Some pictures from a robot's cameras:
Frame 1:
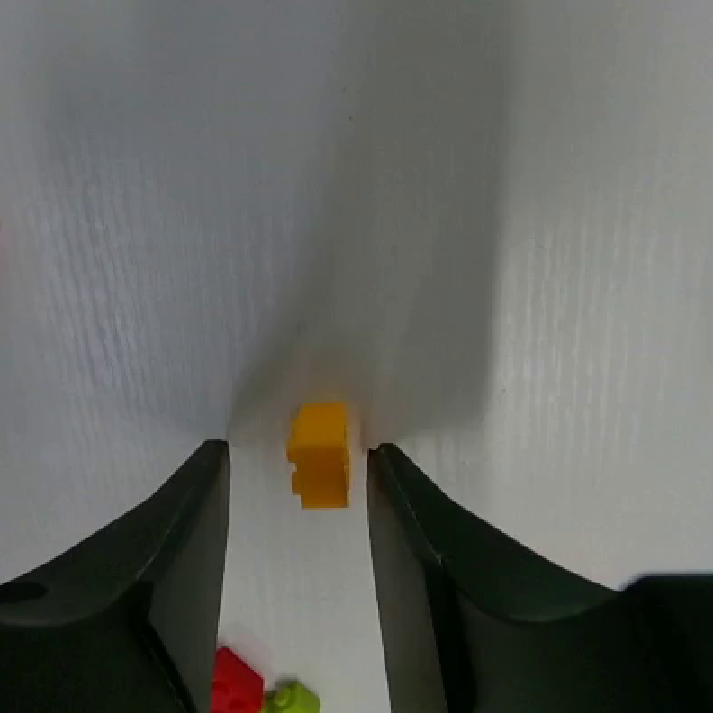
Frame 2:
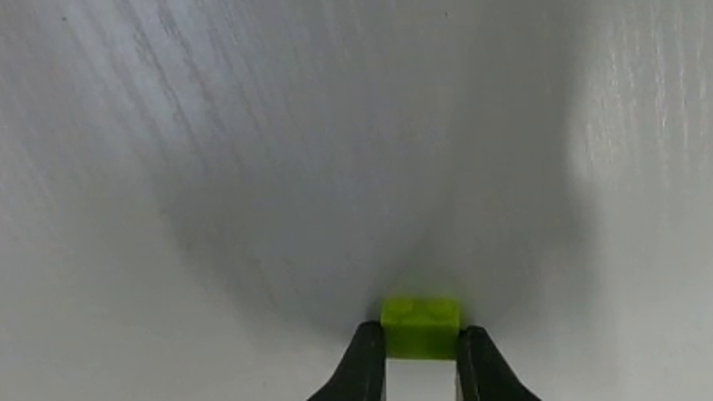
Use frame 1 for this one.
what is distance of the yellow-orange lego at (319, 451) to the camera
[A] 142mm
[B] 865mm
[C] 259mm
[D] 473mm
[A] 142mm
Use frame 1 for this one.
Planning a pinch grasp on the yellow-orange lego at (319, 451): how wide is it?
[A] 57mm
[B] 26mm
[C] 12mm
[C] 12mm
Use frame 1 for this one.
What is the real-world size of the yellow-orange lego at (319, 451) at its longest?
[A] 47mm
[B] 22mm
[B] 22mm
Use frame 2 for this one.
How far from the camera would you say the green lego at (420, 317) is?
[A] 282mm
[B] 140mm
[B] 140mm
